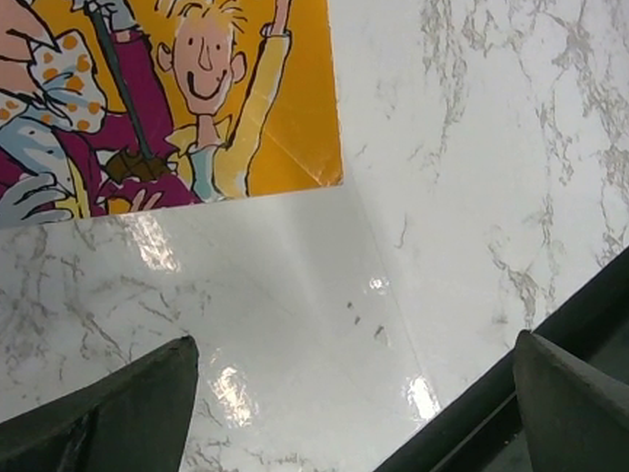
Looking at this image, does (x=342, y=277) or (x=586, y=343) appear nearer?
(x=342, y=277)

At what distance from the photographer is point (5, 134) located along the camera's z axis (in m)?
0.134

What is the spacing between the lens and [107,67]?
143mm

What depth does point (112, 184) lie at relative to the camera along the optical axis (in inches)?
5.69

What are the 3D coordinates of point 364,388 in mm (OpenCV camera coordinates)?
(19, 58, 212)

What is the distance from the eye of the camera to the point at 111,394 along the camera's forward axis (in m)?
0.104

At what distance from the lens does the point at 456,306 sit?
0.776 ft

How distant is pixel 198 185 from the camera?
0.154m

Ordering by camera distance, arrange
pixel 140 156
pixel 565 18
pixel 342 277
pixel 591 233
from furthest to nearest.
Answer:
pixel 591 233 → pixel 565 18 → pixel 342 277 → pixel 140 156

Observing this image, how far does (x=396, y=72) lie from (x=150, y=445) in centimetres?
15.6

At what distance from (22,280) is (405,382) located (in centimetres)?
14.0

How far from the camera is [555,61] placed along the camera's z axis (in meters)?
0.264

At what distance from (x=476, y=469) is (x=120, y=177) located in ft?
0.656

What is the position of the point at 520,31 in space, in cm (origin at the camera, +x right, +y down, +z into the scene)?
(9.1, -9.0, 25.0)

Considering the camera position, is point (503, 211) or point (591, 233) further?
point (591, 233)

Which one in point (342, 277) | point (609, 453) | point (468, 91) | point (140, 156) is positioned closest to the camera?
point (609, 453)

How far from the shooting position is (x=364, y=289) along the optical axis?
0.688 ft

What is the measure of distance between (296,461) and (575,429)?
0.392 ft

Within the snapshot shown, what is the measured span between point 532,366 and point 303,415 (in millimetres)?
95

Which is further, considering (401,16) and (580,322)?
(580,322)

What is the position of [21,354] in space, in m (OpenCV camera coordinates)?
(-0.076, 0.031, 0.151)

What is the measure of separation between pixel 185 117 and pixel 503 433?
0.205 meters

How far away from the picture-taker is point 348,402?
0.208 meters
